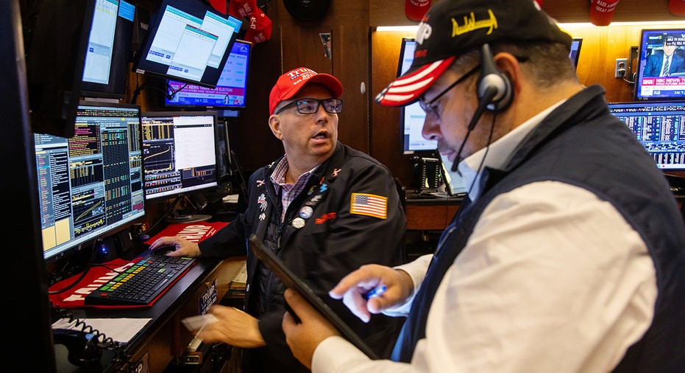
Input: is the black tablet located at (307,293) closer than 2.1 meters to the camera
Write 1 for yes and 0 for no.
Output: 1
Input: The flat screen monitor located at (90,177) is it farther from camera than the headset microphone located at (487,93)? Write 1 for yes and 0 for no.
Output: 1
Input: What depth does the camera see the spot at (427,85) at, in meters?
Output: 0.918 meters
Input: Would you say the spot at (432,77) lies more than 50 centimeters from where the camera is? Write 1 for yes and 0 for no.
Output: 1
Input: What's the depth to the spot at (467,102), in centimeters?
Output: 91.6 centimeters
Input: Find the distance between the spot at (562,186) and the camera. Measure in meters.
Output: 0.748 meters
